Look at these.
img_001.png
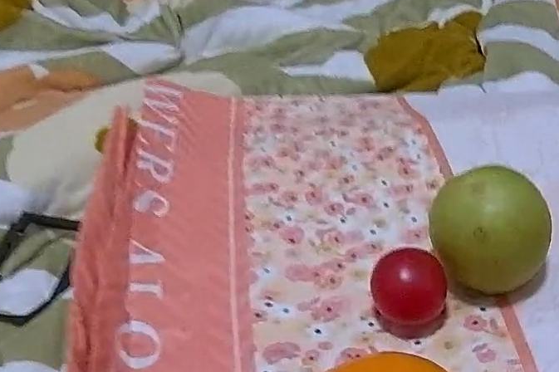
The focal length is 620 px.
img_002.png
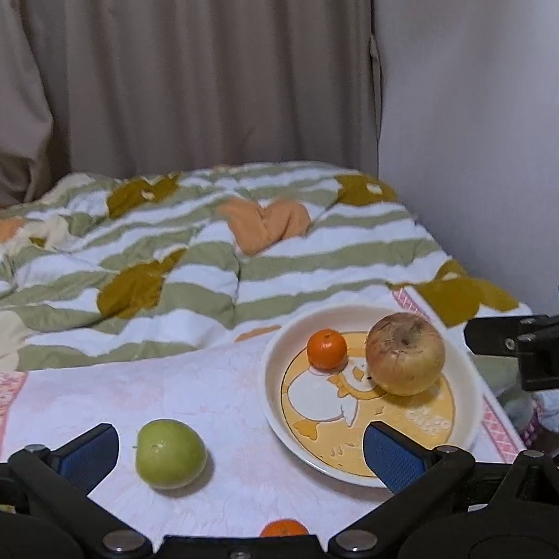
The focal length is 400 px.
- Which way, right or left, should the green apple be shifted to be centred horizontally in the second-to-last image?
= left
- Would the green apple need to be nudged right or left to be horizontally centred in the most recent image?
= right
